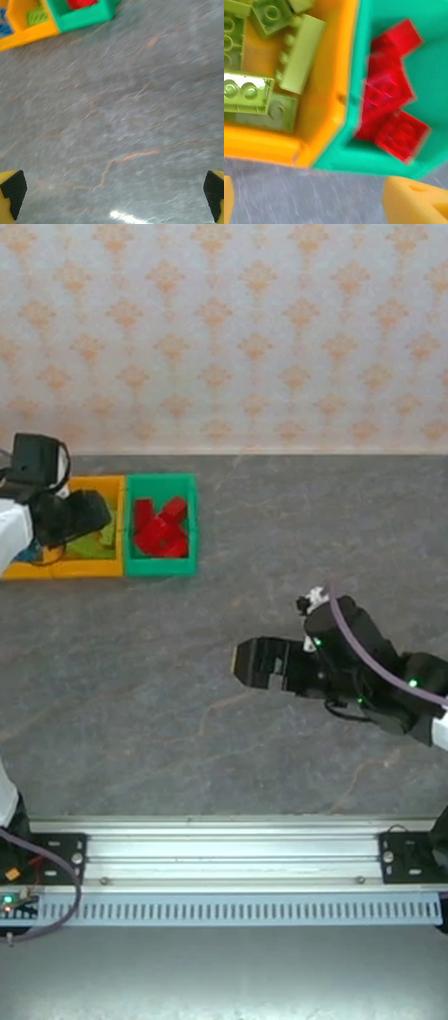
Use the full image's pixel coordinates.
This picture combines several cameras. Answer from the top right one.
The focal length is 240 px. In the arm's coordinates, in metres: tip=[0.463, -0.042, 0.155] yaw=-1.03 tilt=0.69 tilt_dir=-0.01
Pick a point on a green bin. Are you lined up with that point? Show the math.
Green bin: at (445, 73)
Where the gripper would land, going straight down: (258, 158)
Offset right in the picture ≈ 0.173 m
Offset up in the picture ≈ 0.072 m
Picture right, in the arm's axes = (cos(yaw), sin(yaw)) = (cos(-1.03), sin(-1.03)) = (0.515, -0.857)
Picture up, in the arm's axes = (-sin(yaw), cos(yaw)) = (0.857, 0.515)
Move = offset right * picture right + offset up * picture up = 0.173 * (0.515, -0.857) + 0.072 * (0.857, 0.515) = (0.151, -0.111) m
New position = tip + move = (0.463, -0.042) + (0.151, -0.111) = (0.614, -0.153) m
Length of the move = sqrt(0.151^2 + (-0.111)^2) = 0.187 m
Lined up (within 0.02 m)? 0.187 >= 0.02, so no
